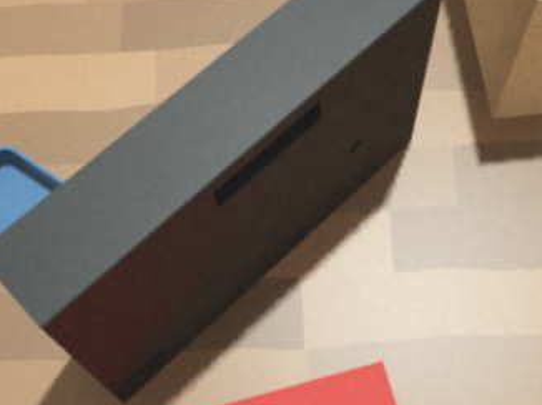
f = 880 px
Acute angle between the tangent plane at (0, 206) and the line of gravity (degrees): 90
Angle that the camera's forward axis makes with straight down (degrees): 23
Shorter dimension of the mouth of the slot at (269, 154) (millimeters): 12
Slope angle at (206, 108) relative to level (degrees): 0
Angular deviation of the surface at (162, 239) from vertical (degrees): 0
